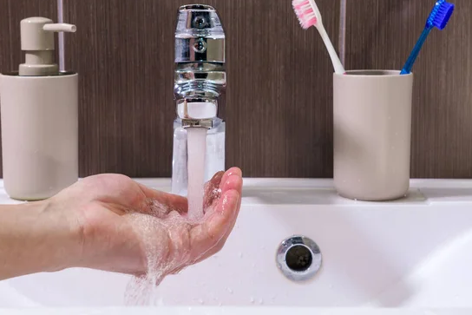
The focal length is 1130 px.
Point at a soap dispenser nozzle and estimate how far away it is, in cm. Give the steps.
Location: (40, 45)
Opposite edges: (34, 75), (45, 18)
Apparent size = √((45 - 34)² + (75 - 18)²) = 58 px
Real size ≈ 5.2 cm
Distance from the camera = focal length × real size / apparent size = 1130 × 5.2 / 58 = 101.3 cm
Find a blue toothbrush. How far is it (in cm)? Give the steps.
Location: (431, 22)
Opposite edges: (402, 73), (448, 2)
Apparent size = √((448 - 402)² + (73 - 2)²) = 85 px
Real size ≈ 7.5 cm
Distance from the camera = focal length × real size / apparent size = 1130 × 7.5 / 85 = 99.7 cm
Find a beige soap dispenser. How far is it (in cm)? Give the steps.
Location: (38, 118)
Opposite edges: (36, 200), (42, 17)
Apparent size = √((42 - 36)² + (200 - 17)²) = 183 px
Real size ≈ 16.3 cm
Distance from the camera = focal length × real size / apparent size = 1130 × 16.3 / 183 = 100.7 cm
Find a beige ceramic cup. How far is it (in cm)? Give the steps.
Location: (371, 133)
Opposite edges: (371, 70), (371, 199)
Apparent size = 199 - 70 = 129 px
Real size ≈ 11.5 cm
Distance from the camera = focal length × real size / apparent size = 1130 × 11.5 / 129 = 100.7 cm
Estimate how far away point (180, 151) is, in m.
1.015
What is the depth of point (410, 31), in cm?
108.1
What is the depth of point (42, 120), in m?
1.010
